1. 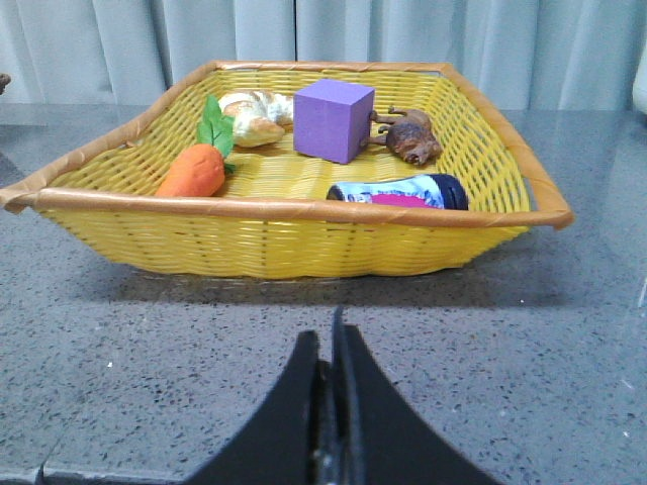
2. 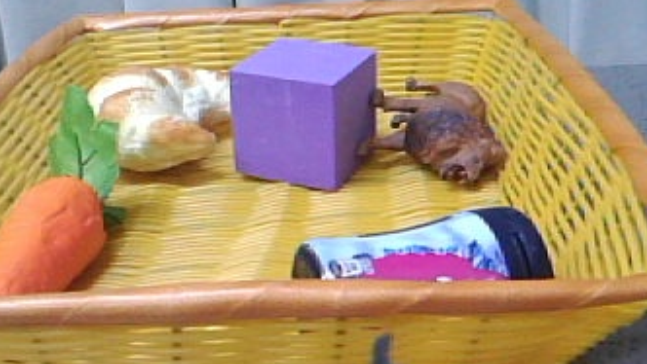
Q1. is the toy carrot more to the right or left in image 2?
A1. Left.

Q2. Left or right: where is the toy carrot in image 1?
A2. Left.

